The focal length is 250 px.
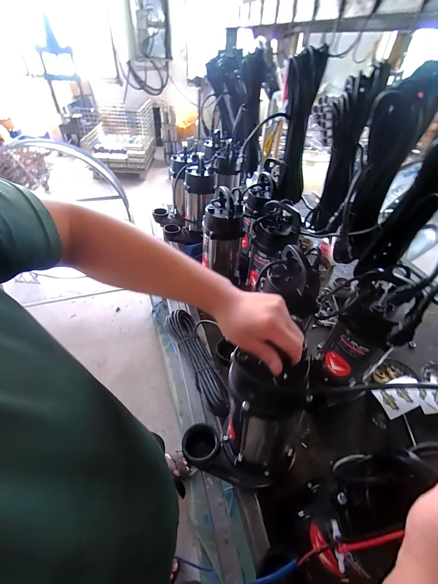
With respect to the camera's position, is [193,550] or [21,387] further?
[193,550]

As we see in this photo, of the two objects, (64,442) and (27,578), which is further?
(64,442)

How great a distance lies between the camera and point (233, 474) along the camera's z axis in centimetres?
48.7

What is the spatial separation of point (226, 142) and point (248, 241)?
516 mm

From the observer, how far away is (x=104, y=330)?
1828 mm

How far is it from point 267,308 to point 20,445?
0.884ft

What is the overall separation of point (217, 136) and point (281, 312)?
115.3 cm

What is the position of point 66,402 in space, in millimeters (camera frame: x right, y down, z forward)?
(-140, 101, 234)

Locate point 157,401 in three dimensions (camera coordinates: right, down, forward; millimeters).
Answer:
(-337, 596, 1388)

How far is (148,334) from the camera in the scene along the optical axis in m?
1.744

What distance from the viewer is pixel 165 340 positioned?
171.0cm

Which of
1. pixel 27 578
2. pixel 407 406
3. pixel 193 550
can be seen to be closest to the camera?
pixel 27 578

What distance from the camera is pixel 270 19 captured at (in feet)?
2.471

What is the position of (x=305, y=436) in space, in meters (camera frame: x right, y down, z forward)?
(0.213, 0.357, 0.630)

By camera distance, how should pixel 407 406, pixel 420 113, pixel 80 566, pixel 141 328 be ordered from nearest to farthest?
1. pixel 80 566
2. pixel 420 113
3. pixel 407 406
4. pixel 141 328

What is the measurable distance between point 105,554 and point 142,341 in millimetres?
1548

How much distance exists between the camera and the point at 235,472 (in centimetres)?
48.7

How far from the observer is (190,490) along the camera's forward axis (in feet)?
3.701

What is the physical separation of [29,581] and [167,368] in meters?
1.424

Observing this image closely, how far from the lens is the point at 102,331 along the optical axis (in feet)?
5.973

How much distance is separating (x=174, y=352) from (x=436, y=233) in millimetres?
1450

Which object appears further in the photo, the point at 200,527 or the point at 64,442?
the point at 200,527

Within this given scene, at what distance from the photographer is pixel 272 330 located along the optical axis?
319 millimetres
